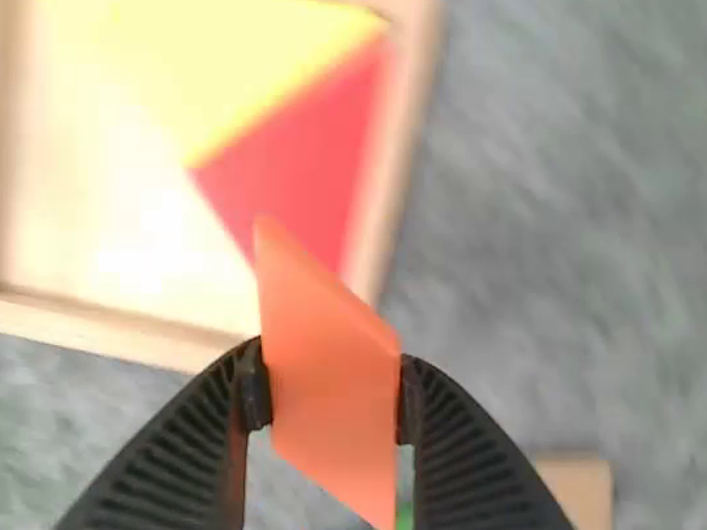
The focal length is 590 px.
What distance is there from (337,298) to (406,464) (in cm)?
11.4

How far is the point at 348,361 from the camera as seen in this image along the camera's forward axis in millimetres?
114

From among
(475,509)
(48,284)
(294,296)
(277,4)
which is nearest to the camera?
(475,509)

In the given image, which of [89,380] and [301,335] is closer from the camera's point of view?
[301,335]

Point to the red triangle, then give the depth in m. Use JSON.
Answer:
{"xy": [285, 181], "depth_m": 0.170}

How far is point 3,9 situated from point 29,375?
0.358ft

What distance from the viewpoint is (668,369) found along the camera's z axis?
7.89 inches

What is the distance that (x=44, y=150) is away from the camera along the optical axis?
173 mm

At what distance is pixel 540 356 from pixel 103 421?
0.477ft

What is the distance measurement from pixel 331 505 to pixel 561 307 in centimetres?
10.3

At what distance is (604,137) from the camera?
0.182 meters

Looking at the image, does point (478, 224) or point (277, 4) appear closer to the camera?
point (277, 4)

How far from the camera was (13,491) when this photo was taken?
0.197 m

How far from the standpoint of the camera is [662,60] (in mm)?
178

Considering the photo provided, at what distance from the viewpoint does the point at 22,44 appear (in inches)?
6.44

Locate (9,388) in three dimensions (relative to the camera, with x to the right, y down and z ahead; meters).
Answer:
(-0.111, 0.040, 0.189)

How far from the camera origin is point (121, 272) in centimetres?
18.2

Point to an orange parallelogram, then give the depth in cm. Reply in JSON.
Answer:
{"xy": [324, 396], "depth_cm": 12.0}

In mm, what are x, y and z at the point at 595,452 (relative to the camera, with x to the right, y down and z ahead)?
(83, 65, 206)

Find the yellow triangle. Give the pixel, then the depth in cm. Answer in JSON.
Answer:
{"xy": [194, 51], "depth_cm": 16.2}
